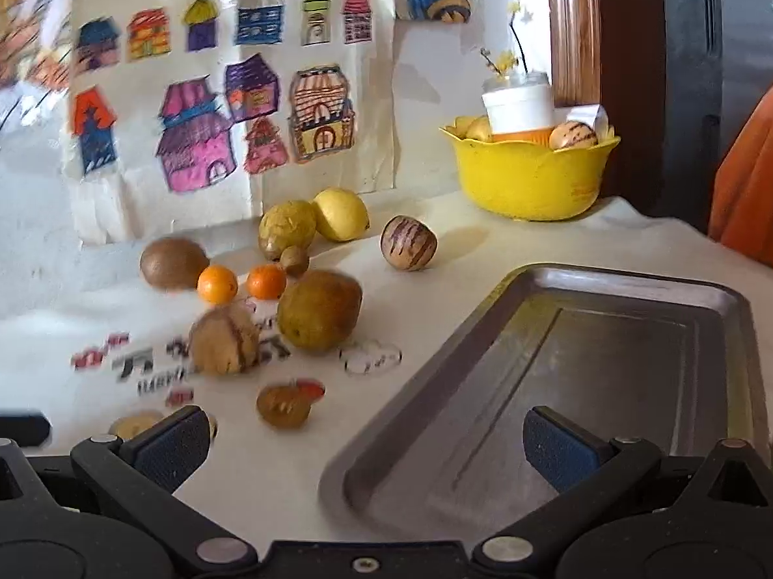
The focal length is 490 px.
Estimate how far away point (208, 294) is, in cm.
38.5
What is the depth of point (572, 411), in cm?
24.9
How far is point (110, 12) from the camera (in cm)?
33.6
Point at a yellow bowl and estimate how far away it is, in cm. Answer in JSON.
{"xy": [529, 173], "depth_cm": 46.2}
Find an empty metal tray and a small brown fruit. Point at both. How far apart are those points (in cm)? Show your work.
Empty metal tray: at (575, 385), depth ≈ 26.8 cm
Small brown fruit: at (284, 405), depth ≈ 24.9 cm
Difference across the image ≈ 16.7 cm
Depth difference = 26.8 - 24.9 = 1.9 cm
Straight-line distance = √(difference across the image² + depth difference²) = √(16.7² + 1.9²) = 16.8 cm
